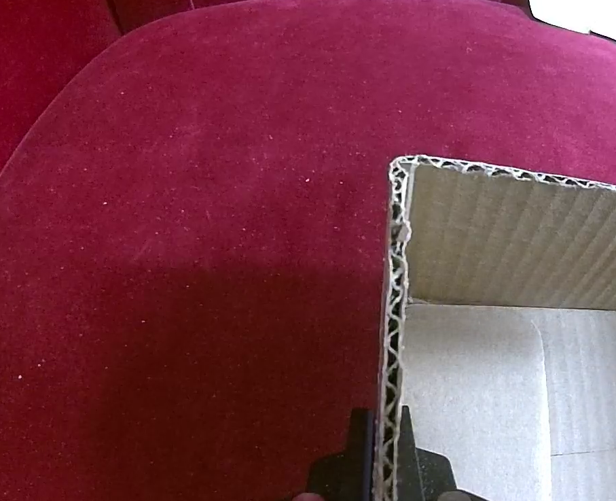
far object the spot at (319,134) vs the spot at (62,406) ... the spot at (319,134)
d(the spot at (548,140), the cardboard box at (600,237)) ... 11.1 centimetres
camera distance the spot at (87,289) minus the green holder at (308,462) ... can't see any green holder
